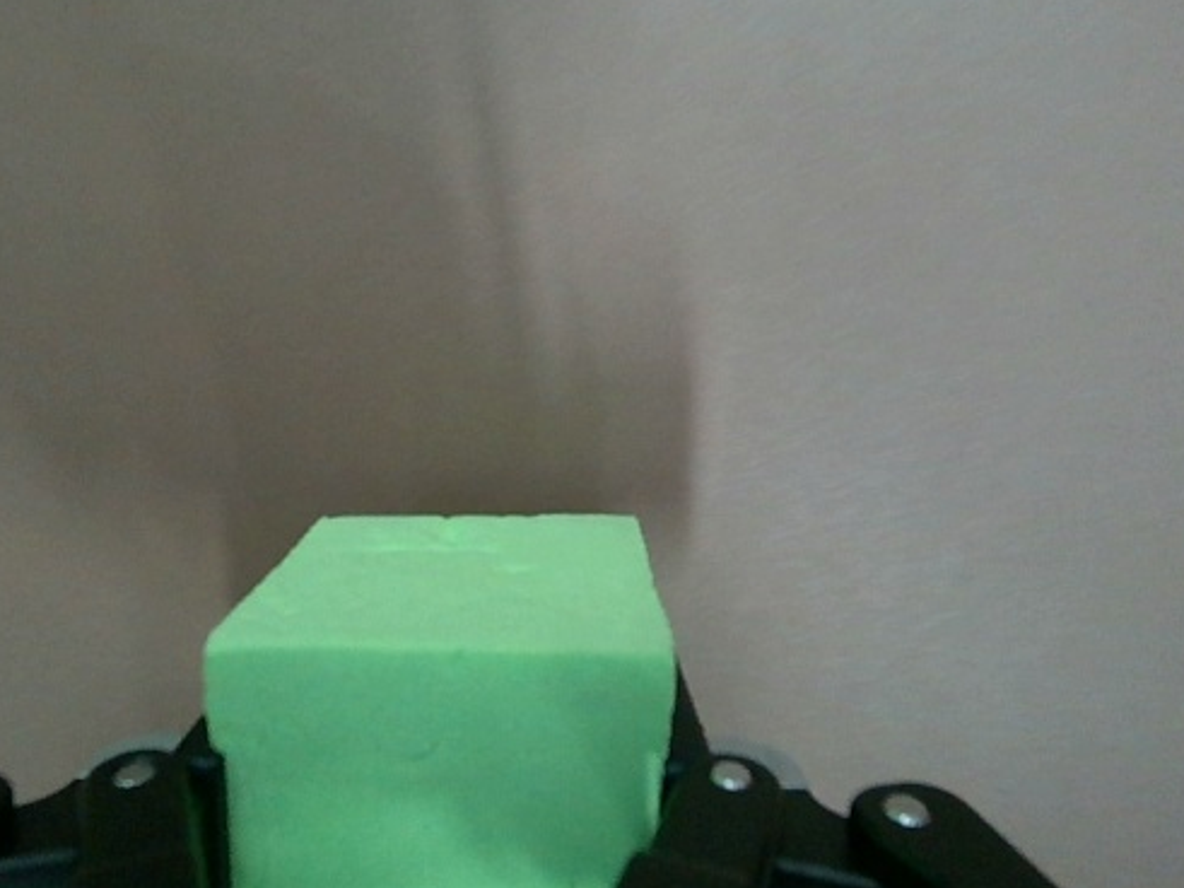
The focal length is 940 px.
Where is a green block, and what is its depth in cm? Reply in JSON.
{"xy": [437, 693], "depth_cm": 11.5}
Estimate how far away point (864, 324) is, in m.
0.172
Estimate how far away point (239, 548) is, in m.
0.190
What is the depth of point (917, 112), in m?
0.166
